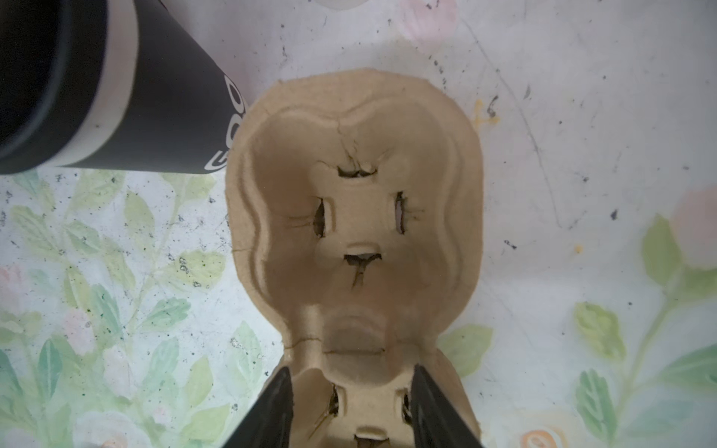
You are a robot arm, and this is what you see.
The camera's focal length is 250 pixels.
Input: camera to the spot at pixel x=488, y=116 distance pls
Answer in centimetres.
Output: ~15.5 centimetres.
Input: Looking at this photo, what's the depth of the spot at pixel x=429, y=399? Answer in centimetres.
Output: ~7.3 centimetres.
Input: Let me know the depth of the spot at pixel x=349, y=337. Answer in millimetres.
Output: ~115 millimetres.
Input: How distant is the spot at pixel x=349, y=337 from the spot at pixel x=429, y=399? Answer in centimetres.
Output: ~4.8 centimetres.
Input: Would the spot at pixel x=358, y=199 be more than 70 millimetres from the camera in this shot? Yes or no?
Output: Yes.
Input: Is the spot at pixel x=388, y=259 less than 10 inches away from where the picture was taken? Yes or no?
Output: Yes.
